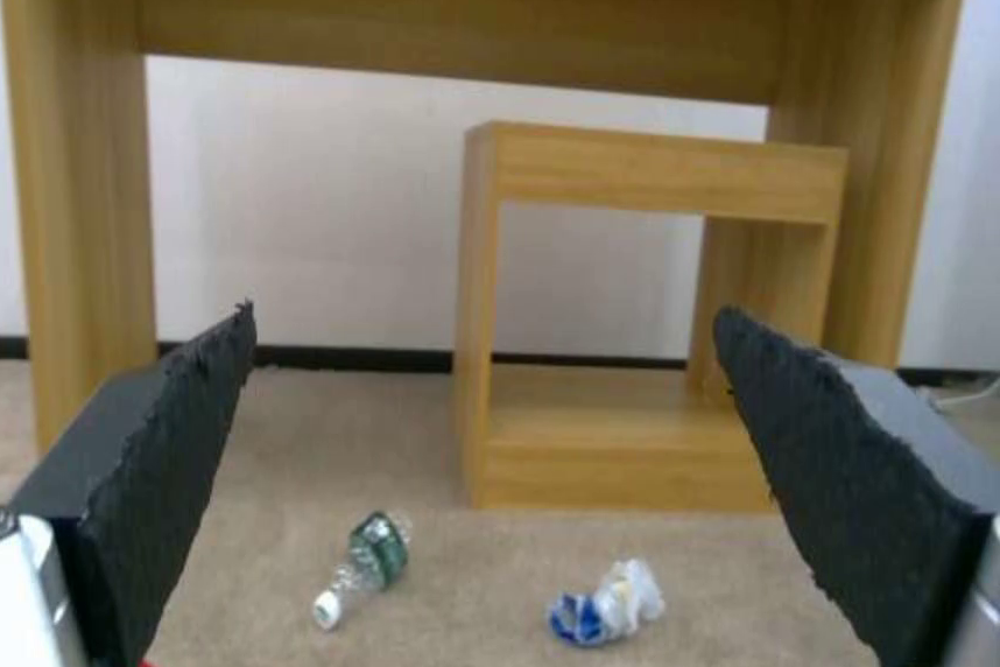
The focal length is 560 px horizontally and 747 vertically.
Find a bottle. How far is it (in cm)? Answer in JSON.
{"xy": [372, 568], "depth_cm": 73.3}
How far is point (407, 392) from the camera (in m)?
1.357
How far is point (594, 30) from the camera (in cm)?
111.3
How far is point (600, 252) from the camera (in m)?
1.492
